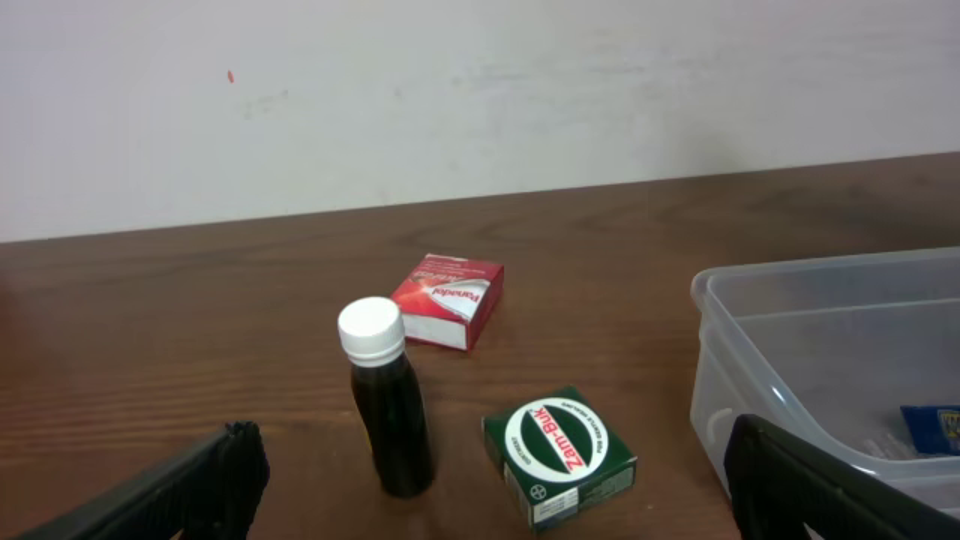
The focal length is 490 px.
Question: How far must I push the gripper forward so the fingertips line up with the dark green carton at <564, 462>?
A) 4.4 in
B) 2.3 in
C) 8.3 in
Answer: A

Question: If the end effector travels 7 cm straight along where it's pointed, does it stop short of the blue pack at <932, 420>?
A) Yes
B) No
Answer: A

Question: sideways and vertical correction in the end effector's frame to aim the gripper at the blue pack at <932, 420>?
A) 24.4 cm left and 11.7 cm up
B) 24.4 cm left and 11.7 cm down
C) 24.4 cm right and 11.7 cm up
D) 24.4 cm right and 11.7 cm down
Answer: D

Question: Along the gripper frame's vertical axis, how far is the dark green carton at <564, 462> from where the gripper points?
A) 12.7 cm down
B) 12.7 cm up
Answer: A

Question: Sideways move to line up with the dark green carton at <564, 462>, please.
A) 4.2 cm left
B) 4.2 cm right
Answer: B

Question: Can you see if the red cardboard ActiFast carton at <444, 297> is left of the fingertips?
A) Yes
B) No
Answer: A

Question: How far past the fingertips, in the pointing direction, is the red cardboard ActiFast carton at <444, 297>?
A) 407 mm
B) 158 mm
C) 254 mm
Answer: C

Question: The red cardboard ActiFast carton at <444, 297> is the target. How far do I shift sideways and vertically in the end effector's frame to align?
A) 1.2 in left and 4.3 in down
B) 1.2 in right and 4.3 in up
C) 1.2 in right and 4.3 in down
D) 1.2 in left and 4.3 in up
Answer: A

